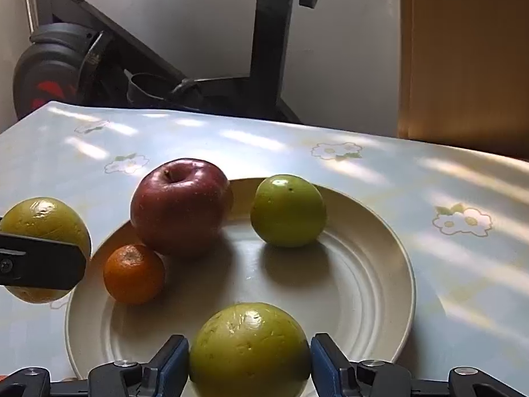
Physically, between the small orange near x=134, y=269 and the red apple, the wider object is the red apple.
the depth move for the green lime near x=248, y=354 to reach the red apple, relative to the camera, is farther
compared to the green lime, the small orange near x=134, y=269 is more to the left in this shot.
